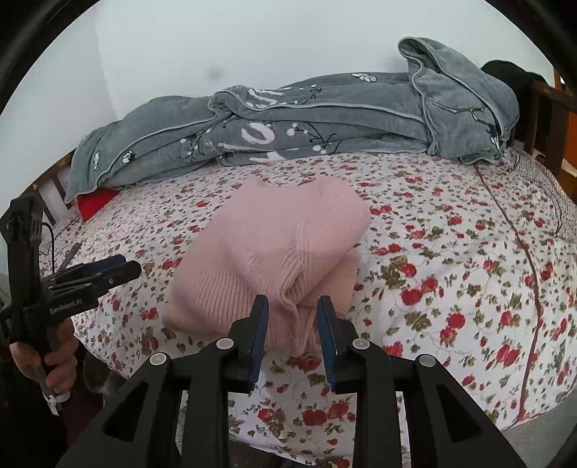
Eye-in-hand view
Operator: Is the spot at pixel <192, 264> nearer the camera than the spot at pixel <228, 139>, or is it the reverse?
Robot: the spot at pixel <192, 264>
Operator: Give the 3D distance separating the spot at pixel <405, 179> and the spot at pixel <382, 185>. [cm] Roughly is fine.
Robot: 6 cm
Operator: Depth estimate for the spot at pixel <470, 335>, please. [cm] Roughly is fine.
Robot: 15 cm
Operator: How long would a straight line from the spot at pixel <192, 264> to the spot at pixel <233, 355> be? [cm] Roughly is fine.
Robot: 17 cm
Operator: Using depth, how far is the spot at pixel <317, 249> from the spot at pixel <470, 335>? [cm] Roughly is fine.
Robot: 18 cm
Operator: Would you say the spot at pixel <317, 249> or the spot at pixel <233, 355> is farther from the camera?
Robot: the spot at pixel <317, 249>
Operator: What is the depth value of the spot at pixel <382, 185>? [cm] Roughly is fine.
Robot: 38 cm
